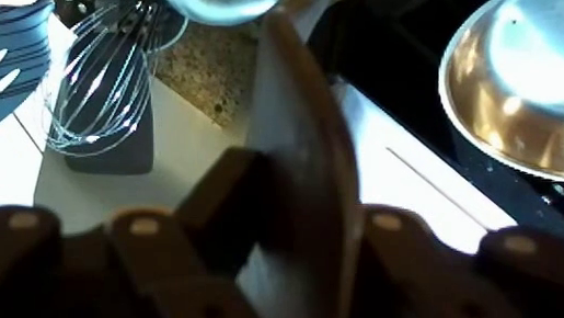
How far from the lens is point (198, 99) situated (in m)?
0.776

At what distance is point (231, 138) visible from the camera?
0.794 m

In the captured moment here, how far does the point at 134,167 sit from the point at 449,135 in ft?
1.002

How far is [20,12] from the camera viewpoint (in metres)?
0.575

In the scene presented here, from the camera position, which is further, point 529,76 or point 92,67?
point 529,76

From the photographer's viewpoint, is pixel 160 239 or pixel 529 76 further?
pixel 529 76

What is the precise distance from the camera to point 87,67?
608 mm

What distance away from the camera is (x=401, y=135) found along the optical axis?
28.79 inches

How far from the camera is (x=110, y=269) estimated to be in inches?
4.93

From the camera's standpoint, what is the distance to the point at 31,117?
641mm

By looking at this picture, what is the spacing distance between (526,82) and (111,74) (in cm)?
38.5

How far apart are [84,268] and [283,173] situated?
42mm

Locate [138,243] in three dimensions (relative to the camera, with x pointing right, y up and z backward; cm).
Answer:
(-2.2, -1.3, -12.3)

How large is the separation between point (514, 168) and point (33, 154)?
1.447 feet

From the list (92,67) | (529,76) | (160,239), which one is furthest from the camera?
(529,76)

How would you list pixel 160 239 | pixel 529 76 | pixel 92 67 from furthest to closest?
pixel 529 76 > pixel 92 67 > pixel 160 239

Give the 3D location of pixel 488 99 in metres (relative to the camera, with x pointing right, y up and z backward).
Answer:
(0.180, 0.054, -0.767)

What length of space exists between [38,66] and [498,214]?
44.1 centimetres

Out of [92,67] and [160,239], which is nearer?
[160,239]

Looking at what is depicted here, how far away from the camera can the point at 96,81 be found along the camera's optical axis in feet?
1.973

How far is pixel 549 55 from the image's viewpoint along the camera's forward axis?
752mm

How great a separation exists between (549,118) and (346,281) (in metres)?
0.706

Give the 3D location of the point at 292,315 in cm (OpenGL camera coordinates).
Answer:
(0.1, -2.7, -14.4)
